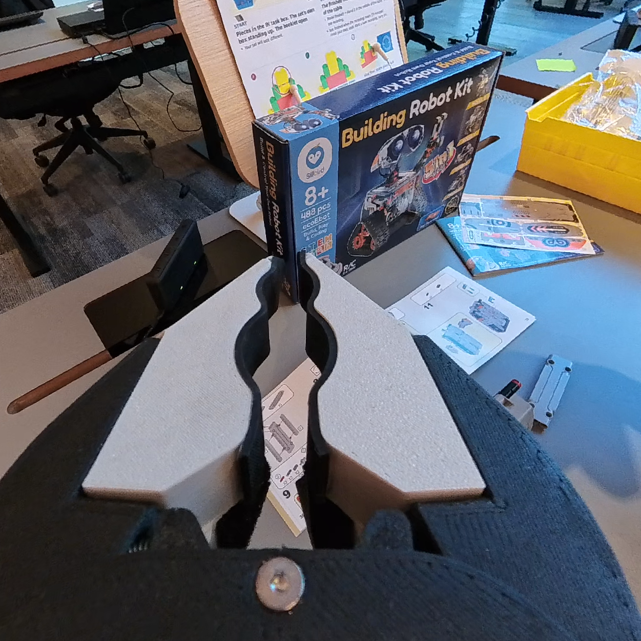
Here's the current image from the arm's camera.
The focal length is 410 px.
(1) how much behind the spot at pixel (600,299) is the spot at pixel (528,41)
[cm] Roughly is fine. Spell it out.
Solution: Two hundred eighty-two centimetres.
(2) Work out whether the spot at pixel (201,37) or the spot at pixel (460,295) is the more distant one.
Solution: The spot at pixel (460,295).
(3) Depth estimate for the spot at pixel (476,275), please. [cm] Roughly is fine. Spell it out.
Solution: Fifty-six centimetres.
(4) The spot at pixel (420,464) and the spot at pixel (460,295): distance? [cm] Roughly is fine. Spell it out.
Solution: Fifty centimetres.
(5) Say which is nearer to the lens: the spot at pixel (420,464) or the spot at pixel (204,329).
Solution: The spot at pixel (420,464).
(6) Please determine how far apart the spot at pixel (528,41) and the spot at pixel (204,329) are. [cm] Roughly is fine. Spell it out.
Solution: Four hundred thirty-three centimetres.
